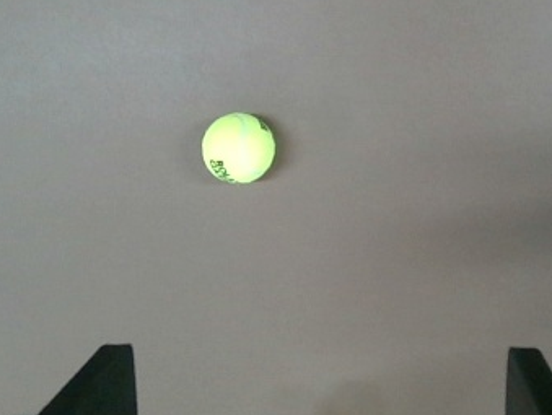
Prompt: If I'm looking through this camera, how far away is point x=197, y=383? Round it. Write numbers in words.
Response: seventy-one centimetres

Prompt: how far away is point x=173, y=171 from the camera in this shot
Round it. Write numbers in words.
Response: sixty-six centimetres

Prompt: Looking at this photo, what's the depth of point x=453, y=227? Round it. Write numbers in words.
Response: sixty-four centimetres

